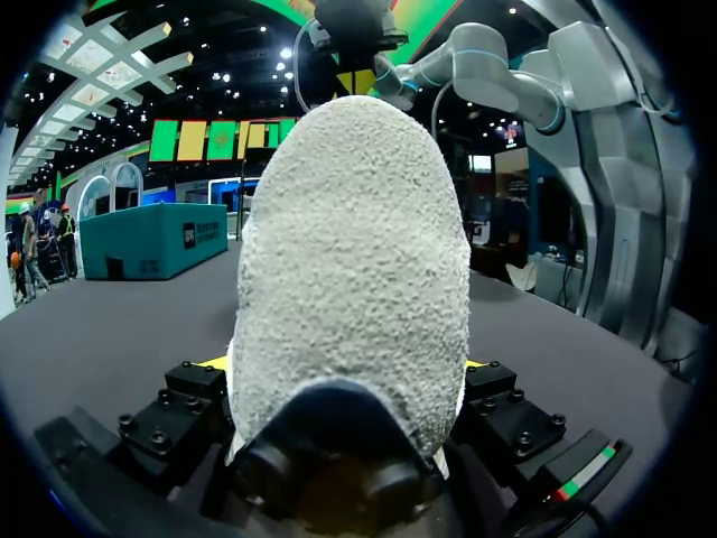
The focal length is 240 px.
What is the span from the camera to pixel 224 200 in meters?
4.314

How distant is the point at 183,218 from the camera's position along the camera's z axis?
0.387m

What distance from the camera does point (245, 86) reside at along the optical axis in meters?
3.763

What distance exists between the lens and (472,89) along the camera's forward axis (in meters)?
0.311

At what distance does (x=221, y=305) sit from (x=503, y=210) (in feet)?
14.291

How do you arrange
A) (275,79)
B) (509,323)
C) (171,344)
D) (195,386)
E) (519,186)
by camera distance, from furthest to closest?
(275,79) > (519,186) > (509,323) > (171,344) > (195,386)

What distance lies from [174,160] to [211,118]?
4.242ft

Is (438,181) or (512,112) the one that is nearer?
(438,181)

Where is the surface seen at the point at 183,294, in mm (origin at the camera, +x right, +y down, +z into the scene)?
(-242, 37, 279)

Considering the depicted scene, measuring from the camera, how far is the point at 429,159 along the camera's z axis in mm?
64

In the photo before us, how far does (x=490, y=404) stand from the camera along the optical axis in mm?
55

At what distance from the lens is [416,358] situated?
5.2cm

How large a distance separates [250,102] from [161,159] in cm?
246.8

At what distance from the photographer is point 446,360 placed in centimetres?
5.5

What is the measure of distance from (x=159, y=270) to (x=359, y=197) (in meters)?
0.441

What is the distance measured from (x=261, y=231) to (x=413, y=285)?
1.63 inches

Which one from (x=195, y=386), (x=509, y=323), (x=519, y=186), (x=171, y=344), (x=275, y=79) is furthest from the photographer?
(x=275, y=79)

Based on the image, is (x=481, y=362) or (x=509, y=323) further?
(x=509, y=323)

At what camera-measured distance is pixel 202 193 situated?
4.315 meters

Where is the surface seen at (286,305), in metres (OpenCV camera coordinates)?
(-0.015, 0.009, 0.054)

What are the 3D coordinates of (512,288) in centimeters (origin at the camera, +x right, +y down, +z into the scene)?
(28.1, 3.5, 34.3)

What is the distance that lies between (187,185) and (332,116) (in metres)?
5.795

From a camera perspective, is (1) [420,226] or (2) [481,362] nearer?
(1) [420,226]
